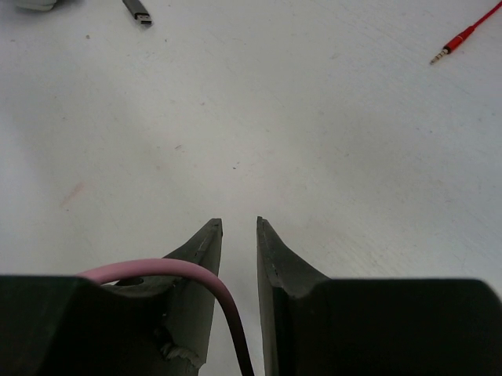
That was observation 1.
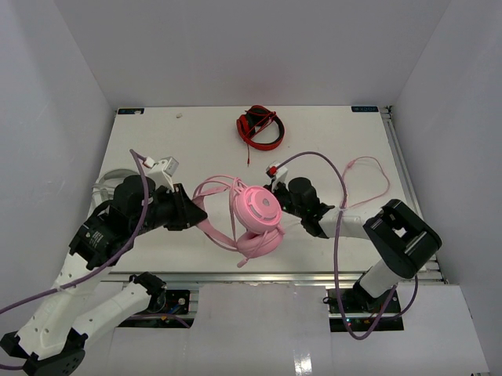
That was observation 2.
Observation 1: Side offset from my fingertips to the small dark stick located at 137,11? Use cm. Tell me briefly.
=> Roughly 11.3 centimeters left.
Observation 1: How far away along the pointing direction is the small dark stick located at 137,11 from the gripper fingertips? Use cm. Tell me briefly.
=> Around 26.2 centimeters to go.
